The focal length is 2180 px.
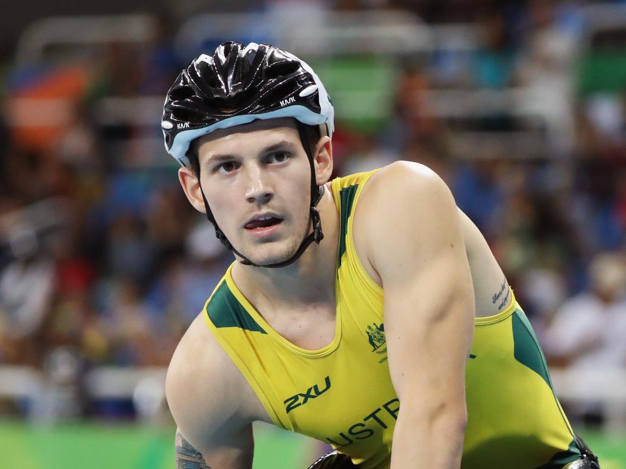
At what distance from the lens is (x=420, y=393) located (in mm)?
6073

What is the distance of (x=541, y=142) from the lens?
20.8m

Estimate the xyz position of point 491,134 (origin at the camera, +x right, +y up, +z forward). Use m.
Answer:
(1.72, 0.97, 21.05)

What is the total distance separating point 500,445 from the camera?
724 centimetres

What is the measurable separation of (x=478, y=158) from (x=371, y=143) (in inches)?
40.3

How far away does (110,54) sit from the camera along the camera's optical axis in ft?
79.5

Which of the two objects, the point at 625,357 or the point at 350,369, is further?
the point at 625,357

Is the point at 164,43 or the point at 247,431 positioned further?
the point at 164,43

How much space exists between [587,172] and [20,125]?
7.28 meters

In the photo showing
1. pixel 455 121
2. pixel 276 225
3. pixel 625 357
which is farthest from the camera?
pixel 455 121

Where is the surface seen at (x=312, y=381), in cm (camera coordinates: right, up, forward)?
(0, -47, 691)

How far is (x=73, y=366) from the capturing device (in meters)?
16.8

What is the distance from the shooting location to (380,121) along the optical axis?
20950 mm

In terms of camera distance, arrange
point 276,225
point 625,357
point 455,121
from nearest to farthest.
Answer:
point 276,225 < point 625,357 < point 455,121

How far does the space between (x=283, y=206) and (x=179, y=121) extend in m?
0.42

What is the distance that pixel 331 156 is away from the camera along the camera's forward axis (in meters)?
6.89

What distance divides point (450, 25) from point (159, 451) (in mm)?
10981

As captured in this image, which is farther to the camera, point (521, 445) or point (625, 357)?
point (625, 357)

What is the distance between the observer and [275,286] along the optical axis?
23.0 feet

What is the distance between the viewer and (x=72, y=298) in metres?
19.0

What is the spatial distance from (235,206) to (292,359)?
64cm

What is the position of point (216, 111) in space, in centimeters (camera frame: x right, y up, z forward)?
(-29, 37, 651)

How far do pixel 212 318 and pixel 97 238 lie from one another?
45.4 ft
